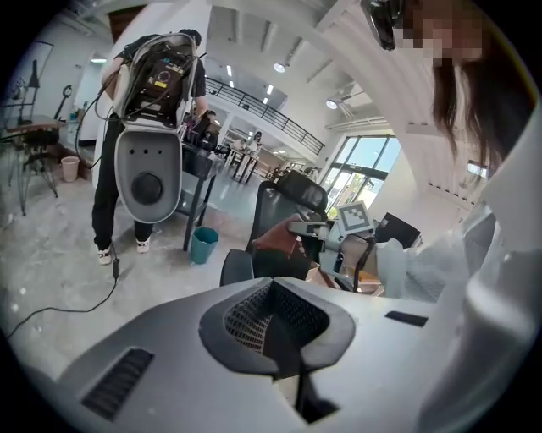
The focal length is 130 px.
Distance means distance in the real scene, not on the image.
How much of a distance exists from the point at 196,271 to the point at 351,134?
24.168ft

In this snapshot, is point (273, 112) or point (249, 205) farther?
point (273, 112)

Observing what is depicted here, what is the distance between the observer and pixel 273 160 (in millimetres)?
7066

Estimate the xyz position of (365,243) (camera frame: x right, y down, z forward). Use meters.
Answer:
(0.194, 0.059, 0.224)

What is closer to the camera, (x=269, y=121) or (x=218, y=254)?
(x=218, y=254)

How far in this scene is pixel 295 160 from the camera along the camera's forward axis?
7118mm

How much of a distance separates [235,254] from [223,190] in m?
2.126

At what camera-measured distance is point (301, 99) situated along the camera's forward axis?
5022 millimetres

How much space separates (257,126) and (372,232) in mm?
6784

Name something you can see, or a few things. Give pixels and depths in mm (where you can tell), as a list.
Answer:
- backpack rig [149, 127]
- teal bin [203, 246]: 940 mm

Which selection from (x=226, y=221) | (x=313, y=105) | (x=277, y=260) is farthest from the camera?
(x=313, y=105)

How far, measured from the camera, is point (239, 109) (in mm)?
4863

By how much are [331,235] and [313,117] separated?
304.49 inches

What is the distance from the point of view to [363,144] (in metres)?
4.521

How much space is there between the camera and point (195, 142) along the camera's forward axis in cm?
186.8

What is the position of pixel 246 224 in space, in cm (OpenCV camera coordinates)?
(-32.7, 12.3, 166.5)

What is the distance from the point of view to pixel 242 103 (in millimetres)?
4922

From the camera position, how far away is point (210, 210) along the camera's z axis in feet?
4.790
